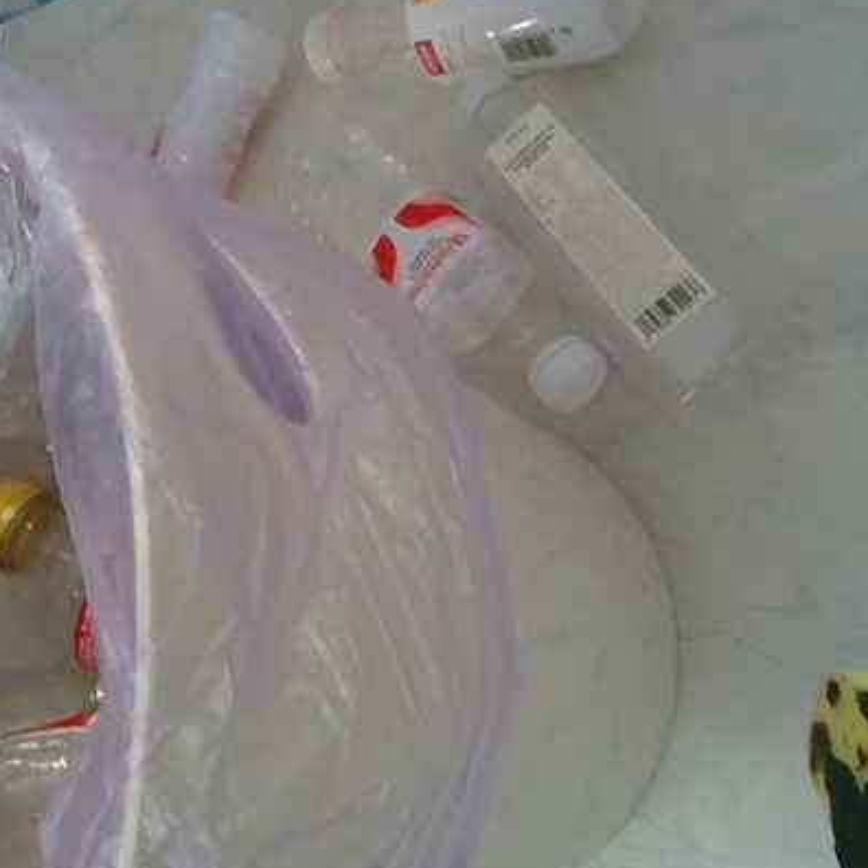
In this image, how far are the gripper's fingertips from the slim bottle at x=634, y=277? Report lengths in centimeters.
27.8 cm
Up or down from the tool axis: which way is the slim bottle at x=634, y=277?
down
